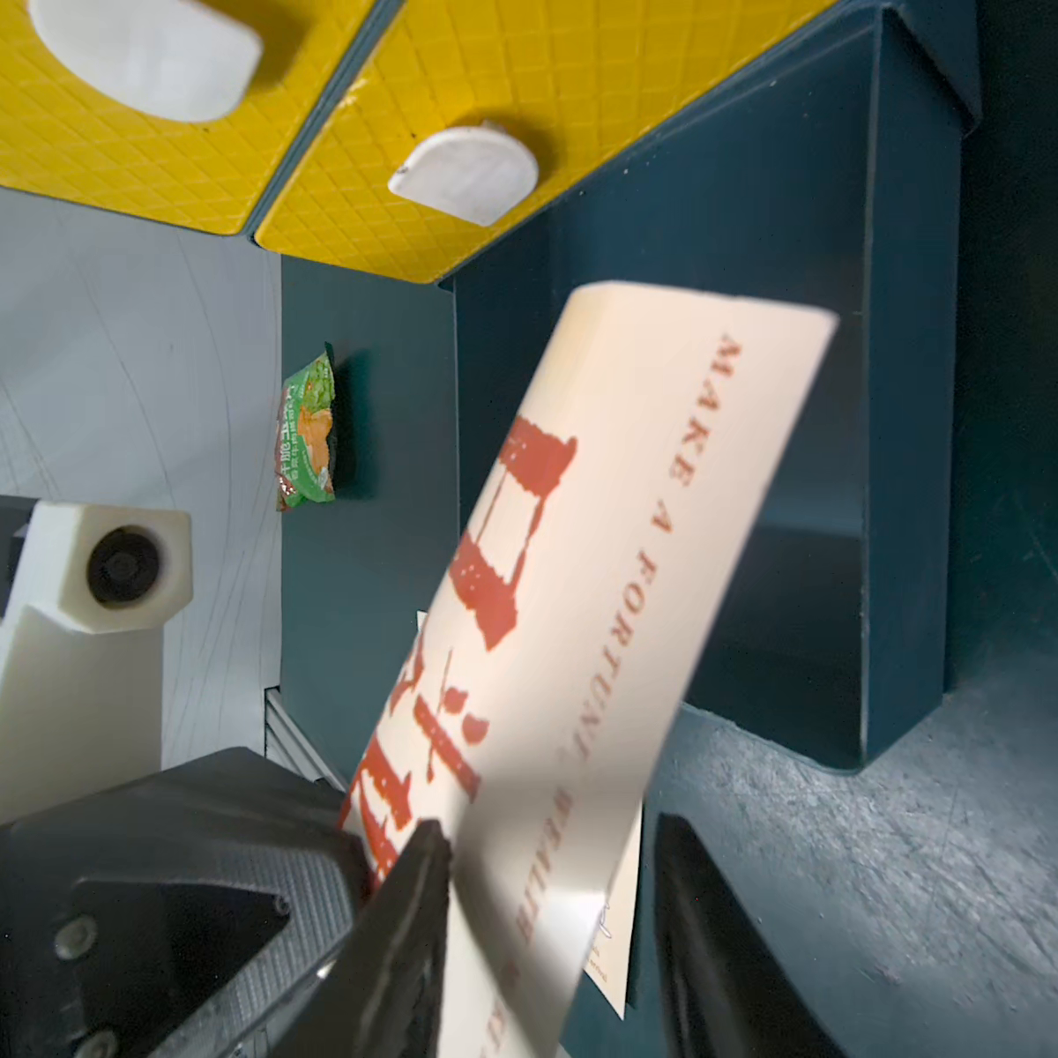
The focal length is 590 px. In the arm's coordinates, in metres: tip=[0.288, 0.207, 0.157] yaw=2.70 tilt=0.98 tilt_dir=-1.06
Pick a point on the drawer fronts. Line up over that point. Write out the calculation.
Drawer fronts: pixel (591, 119)
Where the gripper would land: (537, 858)
Error right in the image ≈ -0.036 m, ignoring height (the point only appears right of the landing spot because of the viewpoint)
Error up in the image ≈ 0.152 m
Image right, in the arm's axes = (cos(yaw), sin(yaw)) = (cos(2.70), sin(2.70)) = (-0.904, 0.427)
Image up, in the arm's axes = (-sin(yaw), cos(yaw)) = (-0.427, -0.904)
Move = error right × image right + error up × image up = -0.036 × (-0.904, 0.427) + 0.152 × (-0.427, -0.904) = (-0.032, -0.153) m
Goal = tip + move = (0.288, 0.207) + (-0.032, -0.153) = (0.256, 0.054) m
Length of the move = √((-0.032)² + (-0.153)²) = 0.156 m
Lined up before the move (within 0.02 m)? 0.156 ≥ 0.02, so no
